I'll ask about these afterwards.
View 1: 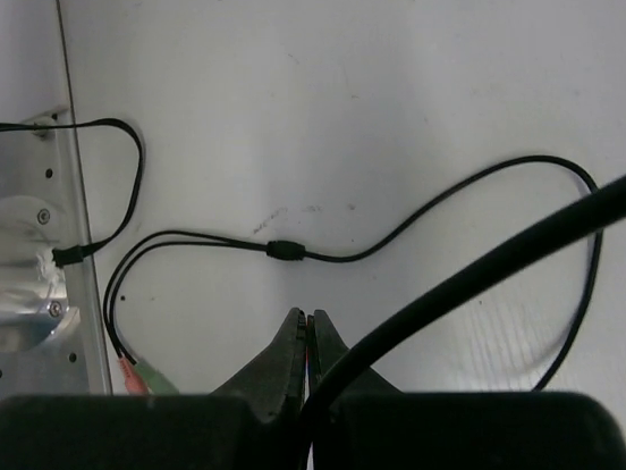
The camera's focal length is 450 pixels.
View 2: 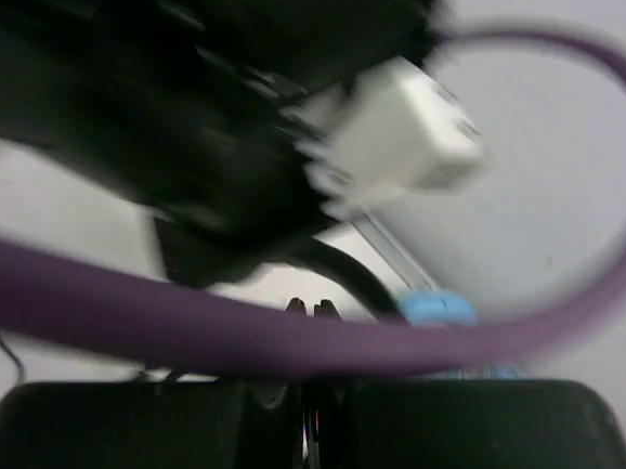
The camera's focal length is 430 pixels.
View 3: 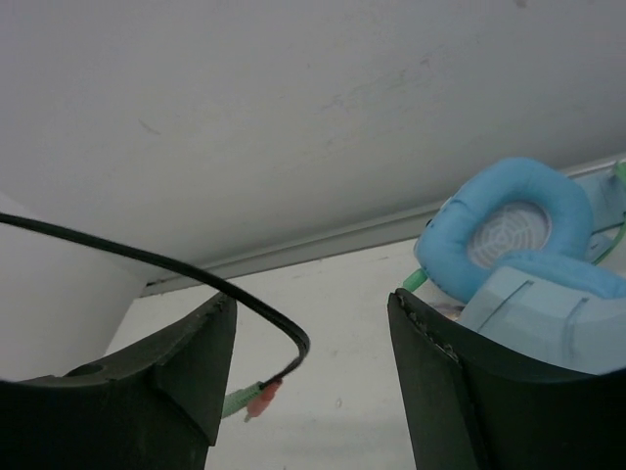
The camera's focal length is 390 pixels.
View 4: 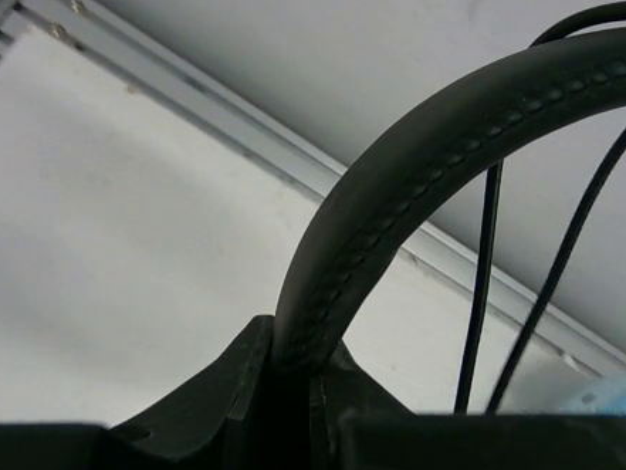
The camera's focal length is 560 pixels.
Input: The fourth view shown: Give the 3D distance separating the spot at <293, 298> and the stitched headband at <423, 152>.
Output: Close to 3.6 centimetres.
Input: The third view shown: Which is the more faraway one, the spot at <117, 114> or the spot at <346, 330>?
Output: The spot at <117, 114> lies farther out.
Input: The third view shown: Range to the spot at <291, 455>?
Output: 31.7 centimetres.
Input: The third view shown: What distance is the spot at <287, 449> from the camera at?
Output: Maybe 32.3 centimetres.
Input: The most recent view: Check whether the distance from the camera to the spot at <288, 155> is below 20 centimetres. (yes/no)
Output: no
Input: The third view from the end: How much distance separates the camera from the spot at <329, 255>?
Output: 26.2 centimetres, roughly.
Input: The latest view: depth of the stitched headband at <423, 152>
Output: Looks like 9.6 centimetres.
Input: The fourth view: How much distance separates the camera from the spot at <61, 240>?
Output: Depth: 42.6 centimetres.
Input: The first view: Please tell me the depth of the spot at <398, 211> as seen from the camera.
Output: 23.3 centimetres.
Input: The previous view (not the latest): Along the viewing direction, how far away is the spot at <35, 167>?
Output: Approximately 57.1 centimetres.
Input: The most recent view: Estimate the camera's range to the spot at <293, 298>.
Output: Looks like 10.5 centimetres.
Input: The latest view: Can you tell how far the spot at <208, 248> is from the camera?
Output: The camera is 46.8 centimetres from the spot at <208, 248>.
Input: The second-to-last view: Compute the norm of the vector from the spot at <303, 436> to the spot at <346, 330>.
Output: Approximately 9.8 centimetres.
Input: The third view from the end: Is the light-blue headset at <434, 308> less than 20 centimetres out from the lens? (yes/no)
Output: no
